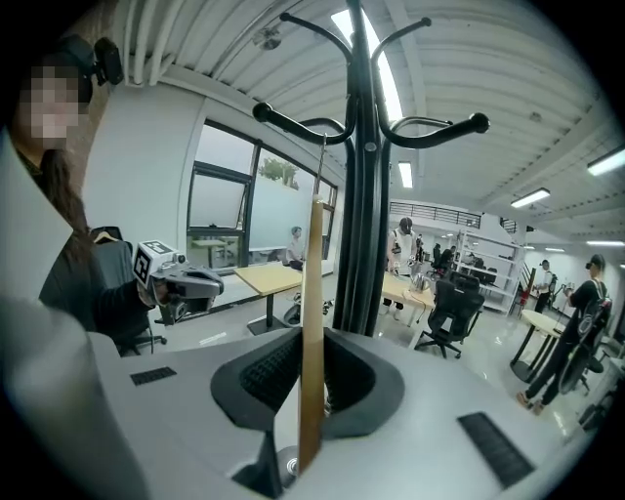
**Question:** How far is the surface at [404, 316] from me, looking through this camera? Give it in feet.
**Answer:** That's 7.5 ft.

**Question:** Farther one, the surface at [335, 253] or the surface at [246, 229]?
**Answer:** Probably the surface at [335, 253].

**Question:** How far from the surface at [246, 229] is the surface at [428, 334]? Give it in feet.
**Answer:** They're about 10.4 ft apart.

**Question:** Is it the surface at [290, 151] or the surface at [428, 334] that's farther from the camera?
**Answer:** The more distant is the surface at [290, 151].

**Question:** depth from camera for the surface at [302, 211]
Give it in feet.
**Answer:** 10.7 ft, roughly.

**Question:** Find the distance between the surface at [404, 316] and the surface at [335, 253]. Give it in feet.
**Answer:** The distance is about 8.0 ft.

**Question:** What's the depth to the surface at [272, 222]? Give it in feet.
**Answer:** 8.8 ft.

